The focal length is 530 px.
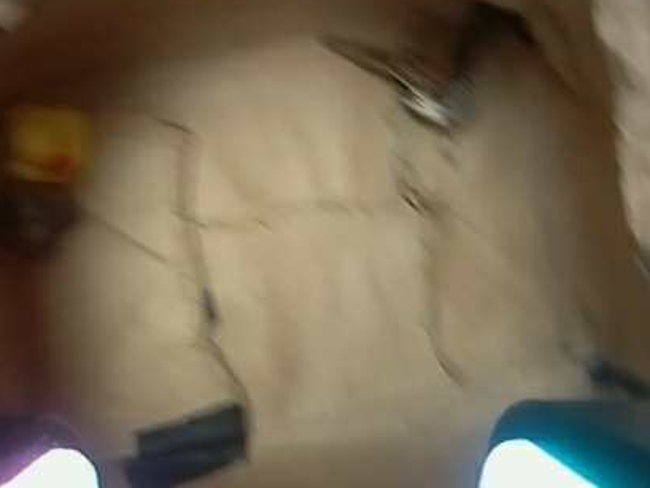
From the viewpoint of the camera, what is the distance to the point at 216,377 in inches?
8.69

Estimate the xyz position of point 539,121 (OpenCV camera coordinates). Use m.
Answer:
(0.096, -0.055, 0.242)

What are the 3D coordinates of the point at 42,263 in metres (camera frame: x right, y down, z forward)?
(-0.122, 0.008, 0.215)

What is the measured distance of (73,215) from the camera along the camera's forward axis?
0.216 metres

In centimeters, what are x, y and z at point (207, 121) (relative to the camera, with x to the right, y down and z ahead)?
(-5.3, -5.5, 23.4)

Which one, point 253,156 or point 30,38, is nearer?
point 30,38

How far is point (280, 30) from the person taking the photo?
23.5cm

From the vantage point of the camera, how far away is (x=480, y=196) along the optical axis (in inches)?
9.69

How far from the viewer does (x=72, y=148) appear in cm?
20.6

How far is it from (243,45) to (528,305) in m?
0.174

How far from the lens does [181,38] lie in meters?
0.226

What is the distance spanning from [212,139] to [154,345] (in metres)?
0.095

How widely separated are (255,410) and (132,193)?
4.30 inches

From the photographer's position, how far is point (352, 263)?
0.775 feet

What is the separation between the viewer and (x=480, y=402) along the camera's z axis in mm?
234

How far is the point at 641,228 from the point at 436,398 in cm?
12.1

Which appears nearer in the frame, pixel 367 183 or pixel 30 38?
pixel 30 38

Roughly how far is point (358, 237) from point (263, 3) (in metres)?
0.109

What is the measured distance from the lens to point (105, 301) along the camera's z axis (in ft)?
0.716

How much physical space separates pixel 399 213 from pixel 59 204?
148mm
